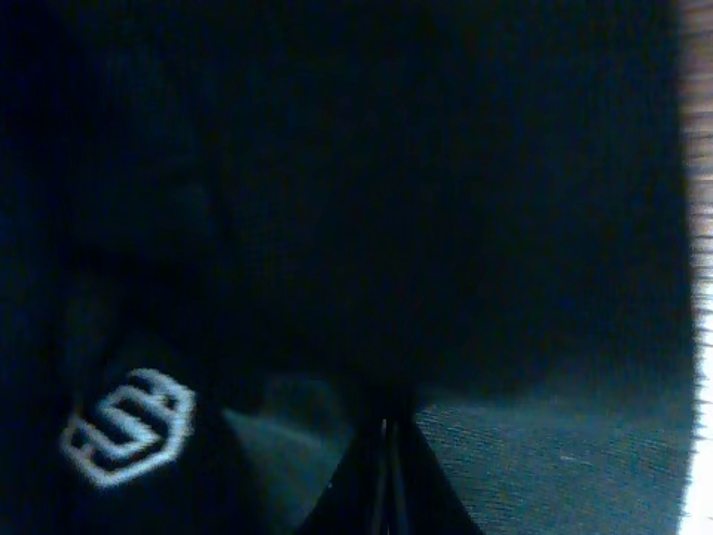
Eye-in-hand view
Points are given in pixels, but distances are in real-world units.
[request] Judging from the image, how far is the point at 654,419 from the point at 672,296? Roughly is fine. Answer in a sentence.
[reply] It's about 2 cm.
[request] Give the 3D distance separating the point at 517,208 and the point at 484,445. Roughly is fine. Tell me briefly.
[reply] Somewhere around 5 cm.
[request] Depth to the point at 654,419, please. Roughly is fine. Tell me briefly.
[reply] Approximately 7 cm.
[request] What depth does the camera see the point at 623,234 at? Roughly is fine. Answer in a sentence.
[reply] The depth is 6 cm.
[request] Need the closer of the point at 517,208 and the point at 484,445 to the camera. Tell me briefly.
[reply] The point at 517,208, it seems.
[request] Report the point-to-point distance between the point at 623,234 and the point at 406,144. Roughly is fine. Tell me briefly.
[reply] 3 cm
